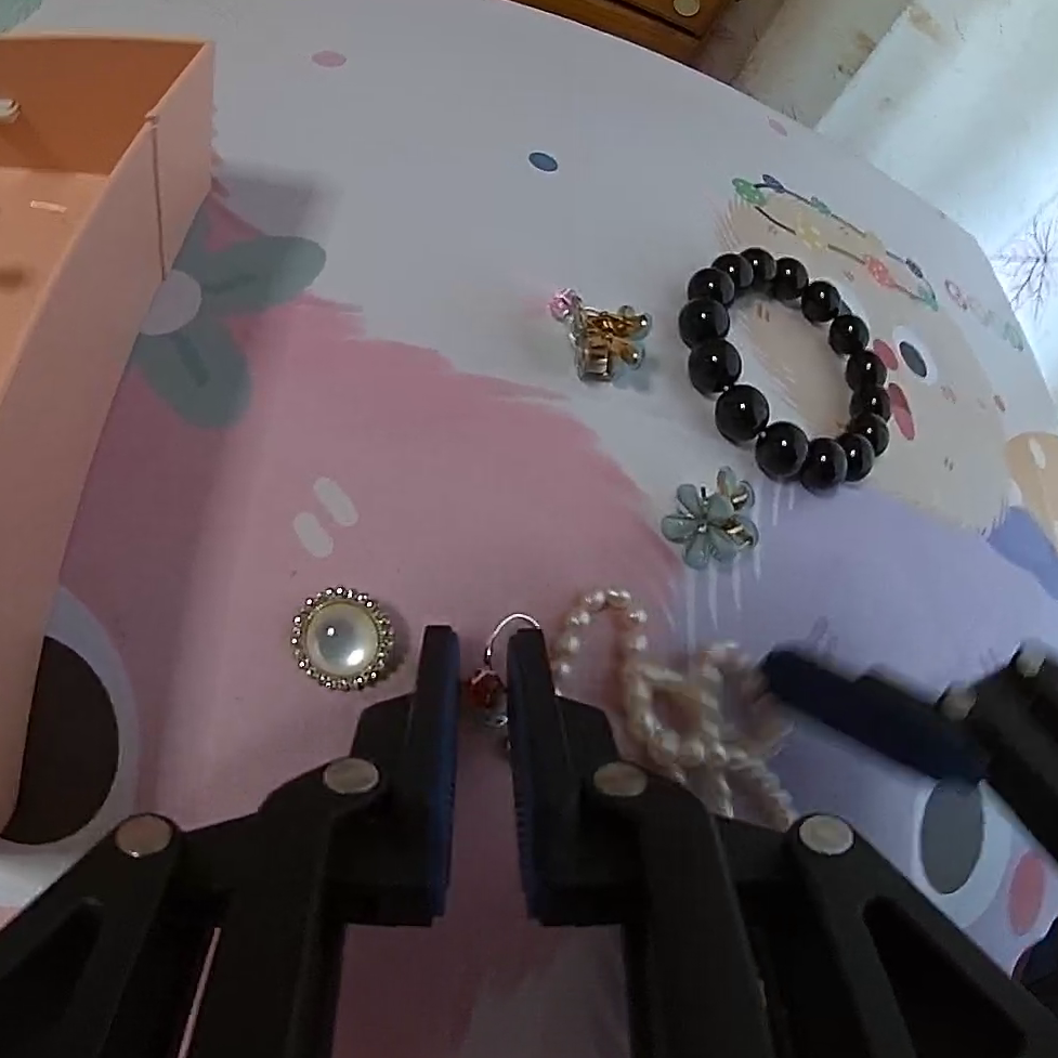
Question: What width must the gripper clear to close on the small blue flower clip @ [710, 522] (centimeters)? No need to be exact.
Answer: Approximately 2 cm.

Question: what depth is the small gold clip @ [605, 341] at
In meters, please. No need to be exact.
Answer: Somewhere near 0.16 m.

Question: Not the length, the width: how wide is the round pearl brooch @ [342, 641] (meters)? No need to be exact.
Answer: 0.02 m

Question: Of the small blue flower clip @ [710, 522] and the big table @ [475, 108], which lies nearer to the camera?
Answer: Looks like the small blue flower clip.

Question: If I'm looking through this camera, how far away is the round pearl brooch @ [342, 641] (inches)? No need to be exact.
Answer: It's roughly 5 in from the lens.

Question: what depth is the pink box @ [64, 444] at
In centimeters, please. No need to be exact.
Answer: Its depth is about 11 cm.

